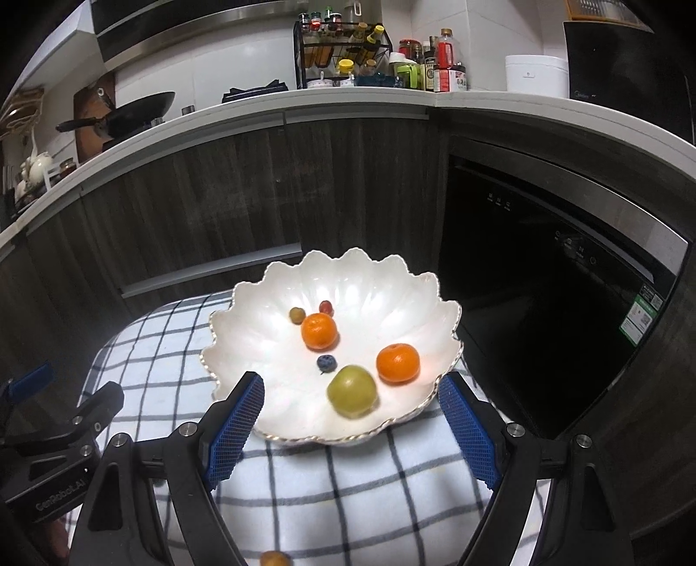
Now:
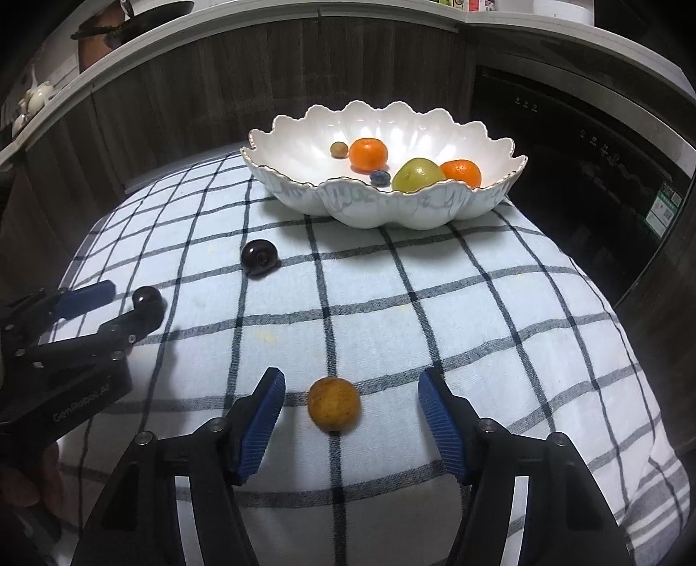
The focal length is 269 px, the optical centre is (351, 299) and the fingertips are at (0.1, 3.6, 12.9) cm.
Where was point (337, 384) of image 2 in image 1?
[278, 555]
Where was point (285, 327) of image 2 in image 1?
[246, 510]
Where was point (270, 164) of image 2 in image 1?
[229, 348]
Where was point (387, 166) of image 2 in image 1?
[338, 339]
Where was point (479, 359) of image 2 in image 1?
[377, 544]
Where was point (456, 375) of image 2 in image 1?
[358, 552]
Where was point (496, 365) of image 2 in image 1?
[391, 547]
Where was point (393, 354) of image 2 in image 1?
[316, 537]
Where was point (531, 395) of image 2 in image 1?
out of view
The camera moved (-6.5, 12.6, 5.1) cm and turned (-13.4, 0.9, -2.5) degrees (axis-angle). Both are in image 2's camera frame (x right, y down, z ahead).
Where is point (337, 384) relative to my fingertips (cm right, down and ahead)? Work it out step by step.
In image 1: (278, 555)
Lens distortion: too large to triangulate
Estimated depth: about 12.0 cm
Right of the camera = (x - centre x) * depth / focal length = (337 - 351) * 12.0 / 269 = -0.6 cm
Down from the camera = (y - centre y) * depth / focal length = (384 - 299) * 12.0 / 269 = 3.8 cm
Offset = (right, down, depth) - fingertips = (-0.6, 3.8, 12.0) - (0.1, 3.6, 12.9) = (-0.7, 0.2, -0.9) cm
Between the fingers? yes
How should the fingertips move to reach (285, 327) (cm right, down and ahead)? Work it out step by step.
In image 1: (246, 510)
Lens distortion: too large to triangulate
Estimated depth: about 16.6 cm
Right of the camera = (x - centre x) * depth / focal length = (285 - 351) * 16.6 / 269 = -4.1 cm
Down from the camera = (y - centre y) * depth / focal length = (327 - 299) * 16.6 / 269 = 1.7 cm
Offset = (right, down, depth) - fingertips = (-4.1, 1.7, 16.6) - (0.1, 3.6, 12.9) = (-4.2, -1.9, 3.7) cm
Between the fingers? no
